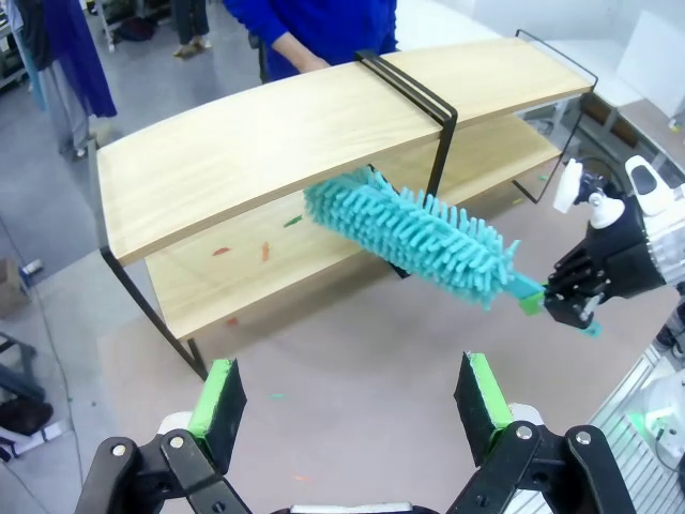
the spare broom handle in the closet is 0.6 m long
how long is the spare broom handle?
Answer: 0.6 m
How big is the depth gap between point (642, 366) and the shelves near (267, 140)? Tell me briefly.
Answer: Estimated 33.5 cm.
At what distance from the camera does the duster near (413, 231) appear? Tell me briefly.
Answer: Estimated at 43.2 cm.
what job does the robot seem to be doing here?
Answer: dusting a wooden shelf
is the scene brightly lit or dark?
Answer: brightly lit
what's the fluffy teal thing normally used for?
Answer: it's used for wiping dust off surfaces.
